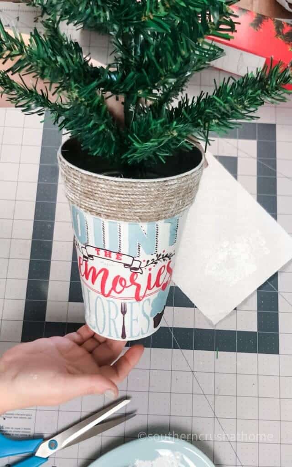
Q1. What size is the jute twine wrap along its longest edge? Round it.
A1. 0.12 m

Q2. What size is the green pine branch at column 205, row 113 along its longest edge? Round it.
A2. 0.15 m

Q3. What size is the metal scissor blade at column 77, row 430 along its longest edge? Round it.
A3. 0.13 m

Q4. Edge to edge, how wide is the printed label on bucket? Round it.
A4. 0.10 m

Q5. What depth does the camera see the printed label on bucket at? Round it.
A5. 0.68 m

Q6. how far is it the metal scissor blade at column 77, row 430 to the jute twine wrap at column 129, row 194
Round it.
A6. 0.35 m

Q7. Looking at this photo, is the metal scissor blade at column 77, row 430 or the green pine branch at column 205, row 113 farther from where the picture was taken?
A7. The metal scissor blade

